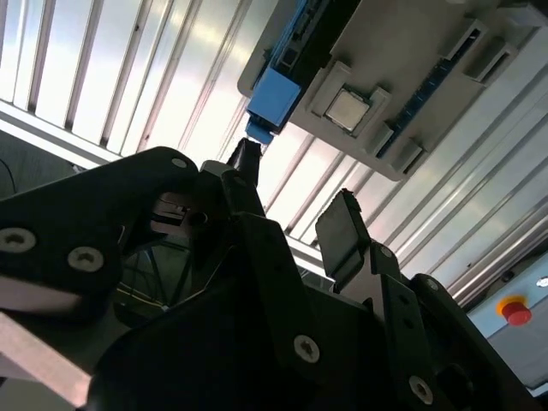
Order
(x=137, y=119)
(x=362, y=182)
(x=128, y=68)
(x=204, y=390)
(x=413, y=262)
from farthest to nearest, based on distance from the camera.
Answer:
(x=413, y=262) → (x=362, y=182) → (x=137, y=119) → (x=128, y=68) → (x=204, y=390)

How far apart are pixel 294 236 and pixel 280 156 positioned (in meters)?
0.112

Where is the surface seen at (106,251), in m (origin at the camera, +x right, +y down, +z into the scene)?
(-0.033, 0.010, 0.068)

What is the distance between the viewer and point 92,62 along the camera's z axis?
338mm

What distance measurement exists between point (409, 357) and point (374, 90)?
297 millimetres

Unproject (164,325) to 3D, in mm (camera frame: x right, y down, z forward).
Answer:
(-20, 23, 64)

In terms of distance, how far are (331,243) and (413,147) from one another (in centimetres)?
24.9

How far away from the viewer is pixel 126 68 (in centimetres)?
34.1

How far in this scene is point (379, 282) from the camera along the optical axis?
0.097 meters

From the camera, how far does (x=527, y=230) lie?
0.419 meters

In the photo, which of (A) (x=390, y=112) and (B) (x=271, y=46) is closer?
(B) (x=271, y=46)

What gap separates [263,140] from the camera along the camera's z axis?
0.201 m

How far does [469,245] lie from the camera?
433mm

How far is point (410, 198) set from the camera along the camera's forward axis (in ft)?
1.322

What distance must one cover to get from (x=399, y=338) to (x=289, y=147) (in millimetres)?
312

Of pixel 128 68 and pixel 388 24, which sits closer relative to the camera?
pixel 388 24

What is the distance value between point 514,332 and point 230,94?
0.485 m

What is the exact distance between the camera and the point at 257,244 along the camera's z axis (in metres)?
0.084

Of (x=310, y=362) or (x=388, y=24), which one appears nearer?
(x=310, y=362)

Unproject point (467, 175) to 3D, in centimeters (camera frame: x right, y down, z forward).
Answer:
(22.3, -3.2, 38.5)

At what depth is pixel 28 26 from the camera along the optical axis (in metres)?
0.323

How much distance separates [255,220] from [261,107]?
11.8cm

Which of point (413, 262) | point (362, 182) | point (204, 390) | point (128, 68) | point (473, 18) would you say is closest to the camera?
point (204, 390)
